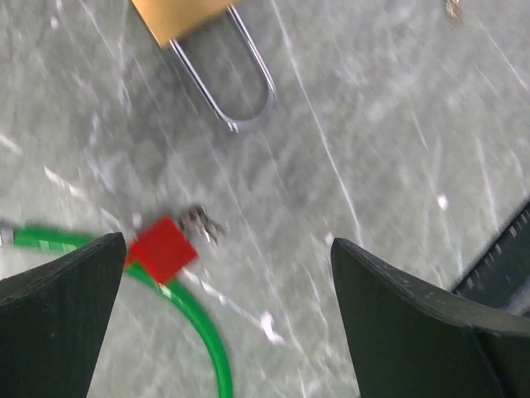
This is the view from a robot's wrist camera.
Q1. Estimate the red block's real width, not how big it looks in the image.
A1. 1.2 in.

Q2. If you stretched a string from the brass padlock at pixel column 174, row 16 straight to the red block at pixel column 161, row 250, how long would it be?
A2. 5.3 in.

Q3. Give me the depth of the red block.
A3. 8.5 in.

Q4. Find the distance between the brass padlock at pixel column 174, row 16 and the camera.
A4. 7.8 in.

